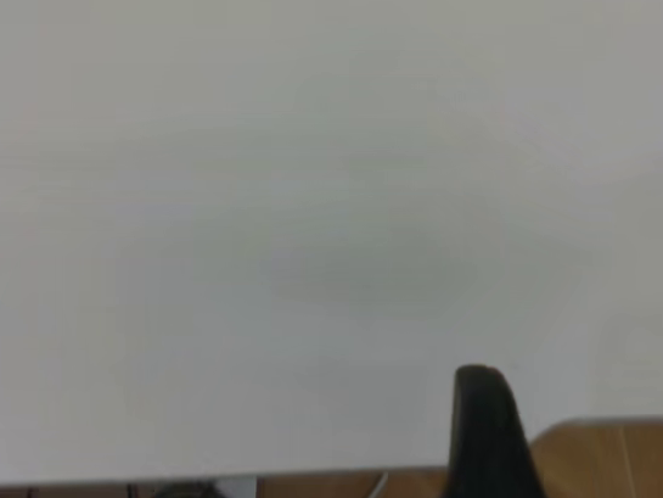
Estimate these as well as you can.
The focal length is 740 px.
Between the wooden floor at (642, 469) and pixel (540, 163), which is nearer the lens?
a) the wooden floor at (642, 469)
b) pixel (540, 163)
b)
